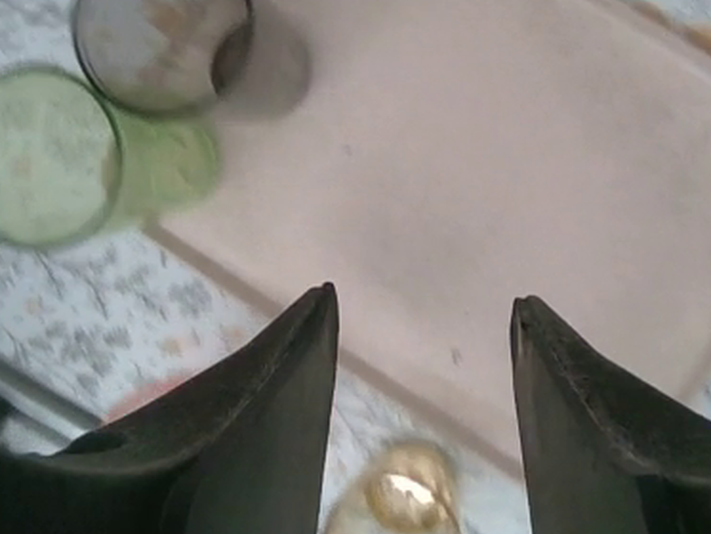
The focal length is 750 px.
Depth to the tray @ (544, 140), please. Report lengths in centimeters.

43.2 centimeters

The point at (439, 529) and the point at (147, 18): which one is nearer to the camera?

The point at (147, 18)

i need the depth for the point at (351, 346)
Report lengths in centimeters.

47.0 centimeters

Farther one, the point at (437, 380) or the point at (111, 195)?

The point at (437, 380)

